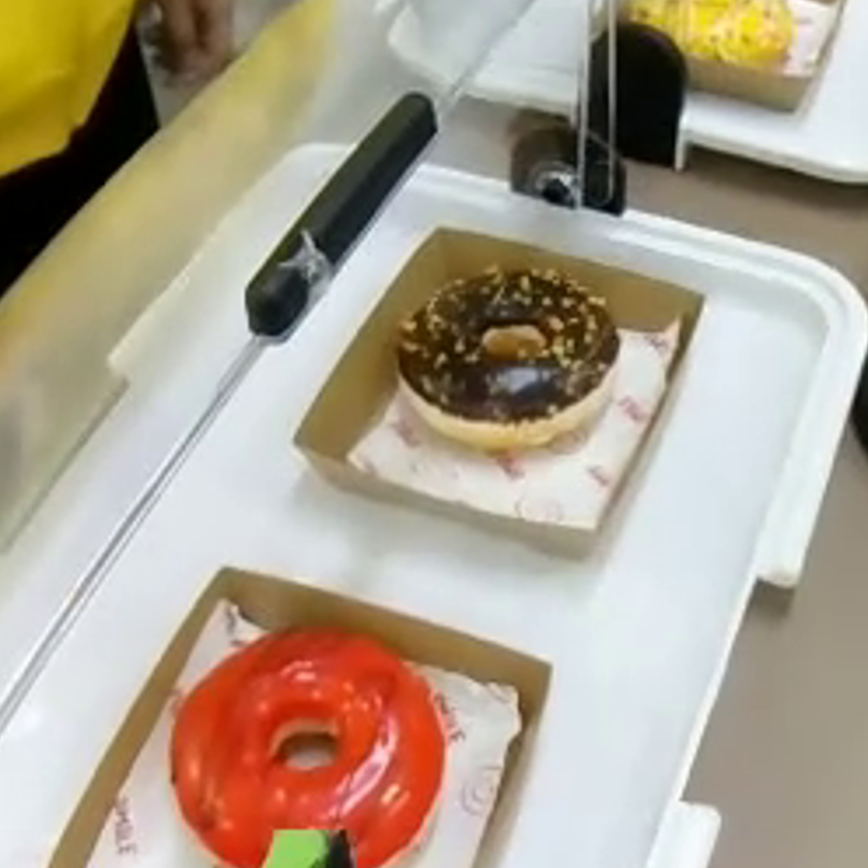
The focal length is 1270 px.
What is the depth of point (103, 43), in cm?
72.4
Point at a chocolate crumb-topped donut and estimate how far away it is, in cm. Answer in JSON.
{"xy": [512, 348], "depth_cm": 53.3}
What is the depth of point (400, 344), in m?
0.522
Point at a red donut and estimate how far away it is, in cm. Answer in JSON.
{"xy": [341, 691], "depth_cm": 41.1}
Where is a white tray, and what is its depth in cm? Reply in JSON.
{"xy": [862, 131], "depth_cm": 68.3}
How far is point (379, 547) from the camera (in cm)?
49.3
